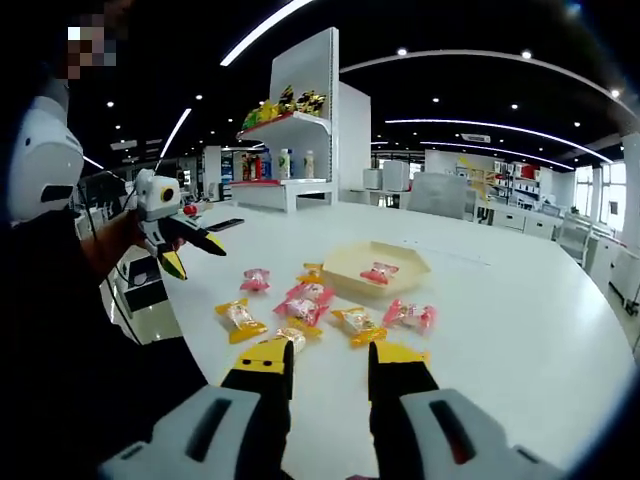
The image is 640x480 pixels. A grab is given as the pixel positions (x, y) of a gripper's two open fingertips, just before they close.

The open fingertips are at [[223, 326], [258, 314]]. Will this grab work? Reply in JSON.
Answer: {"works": true}

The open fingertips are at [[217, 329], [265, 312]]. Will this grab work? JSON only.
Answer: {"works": true}

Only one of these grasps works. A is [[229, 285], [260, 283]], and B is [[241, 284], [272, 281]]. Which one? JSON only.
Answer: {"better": "B", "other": "finger_hits_object"}

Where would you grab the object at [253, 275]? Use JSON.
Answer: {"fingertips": [[240, 276], [270, 291]]}

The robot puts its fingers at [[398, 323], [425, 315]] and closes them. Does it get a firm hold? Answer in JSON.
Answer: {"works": false, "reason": "too_narrow"}

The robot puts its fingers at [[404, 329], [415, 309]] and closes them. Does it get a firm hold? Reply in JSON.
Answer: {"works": true}

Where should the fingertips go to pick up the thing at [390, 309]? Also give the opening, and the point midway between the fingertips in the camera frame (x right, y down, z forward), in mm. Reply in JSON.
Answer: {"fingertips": [[384, 309], [435, 329]], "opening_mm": 82, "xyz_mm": [112, 109, 262]}

